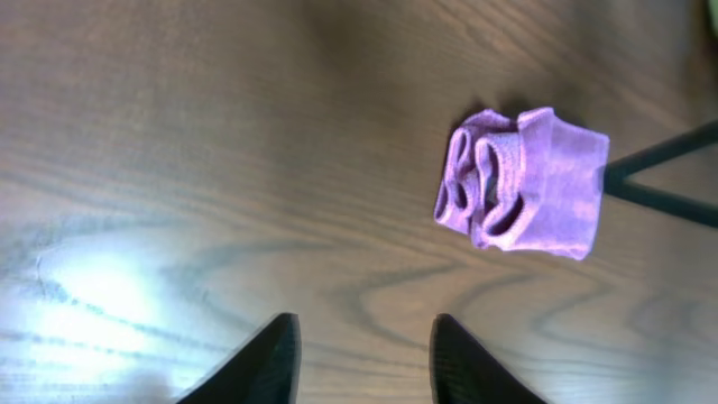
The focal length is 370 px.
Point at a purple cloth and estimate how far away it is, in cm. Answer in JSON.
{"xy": [522, 181], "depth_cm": 27.9}
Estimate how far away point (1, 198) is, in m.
0.192
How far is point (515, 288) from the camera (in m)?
0.329
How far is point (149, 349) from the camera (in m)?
0.222
